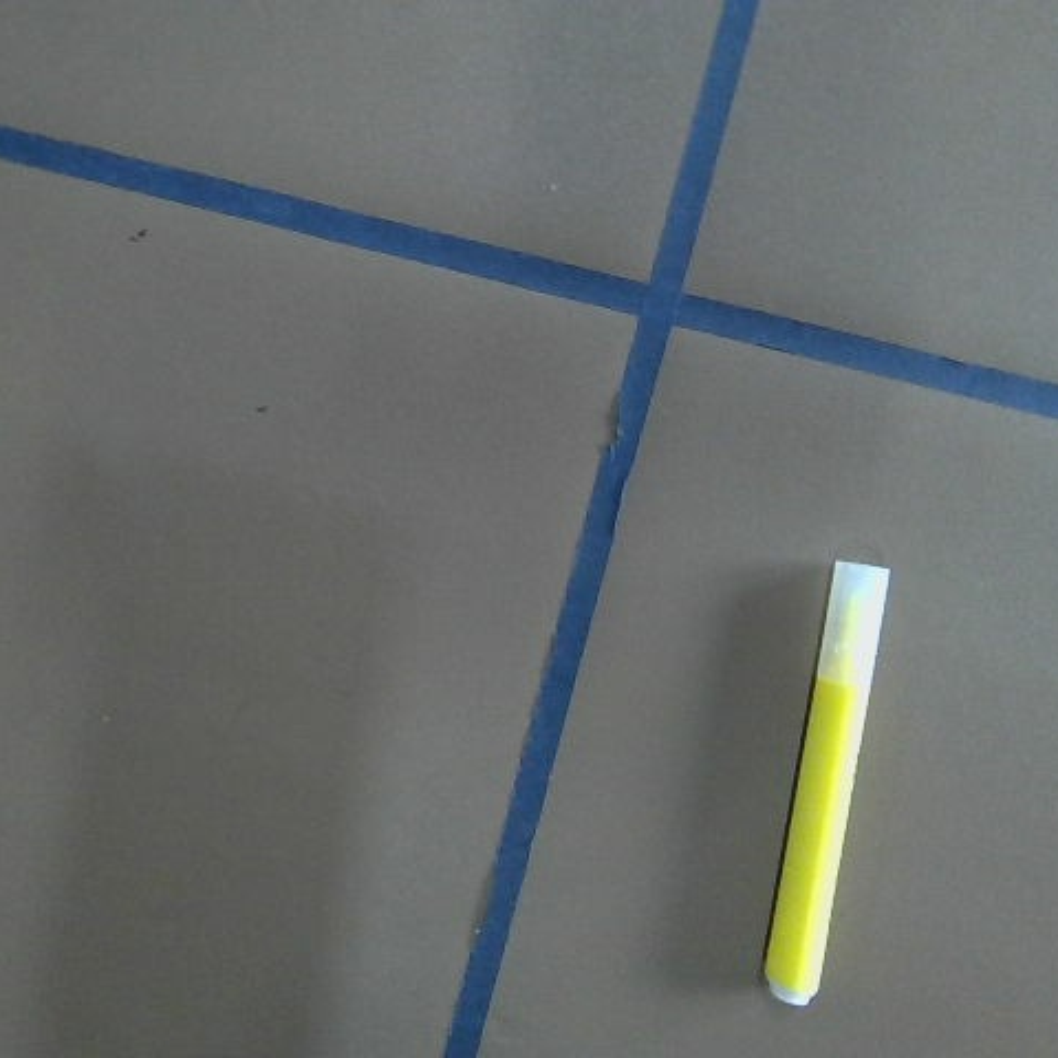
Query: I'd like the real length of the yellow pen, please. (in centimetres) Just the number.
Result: 13.3
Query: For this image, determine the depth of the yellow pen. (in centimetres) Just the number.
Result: 30.5
